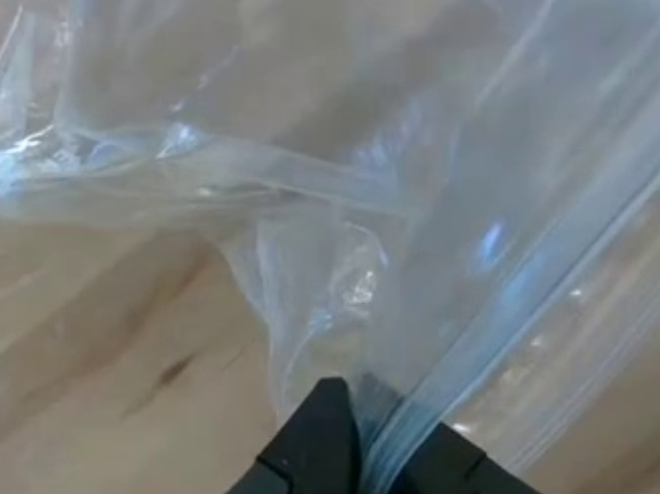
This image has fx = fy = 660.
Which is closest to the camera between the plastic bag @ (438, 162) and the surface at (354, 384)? surface at (354, 384)
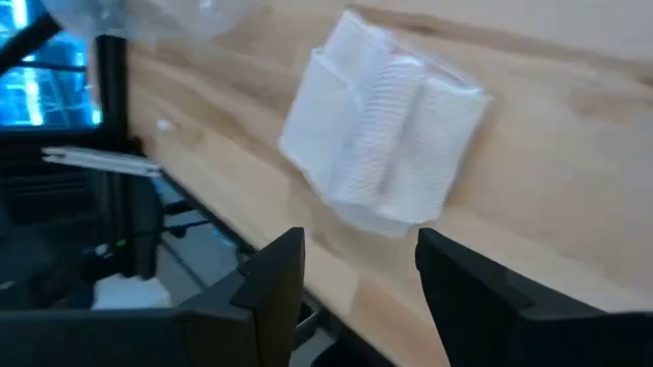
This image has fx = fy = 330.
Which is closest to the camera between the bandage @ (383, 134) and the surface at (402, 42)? bandage @ (383, 134)
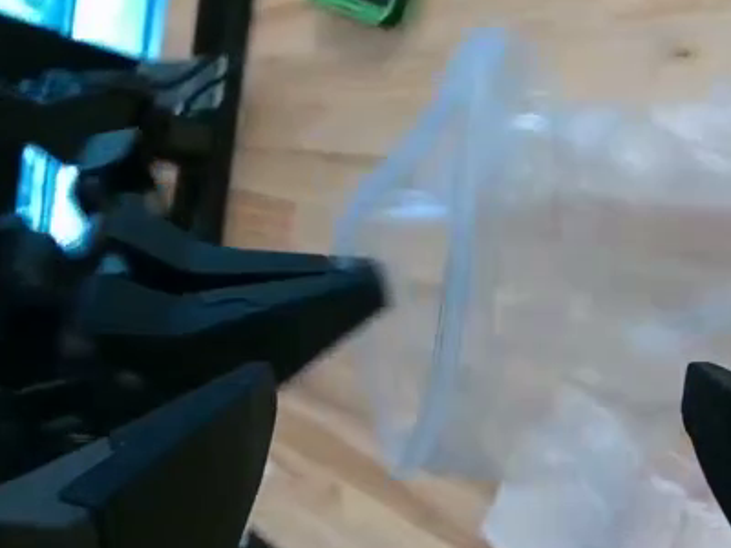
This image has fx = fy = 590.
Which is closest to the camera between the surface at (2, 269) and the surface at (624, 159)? surface at (2, 269)
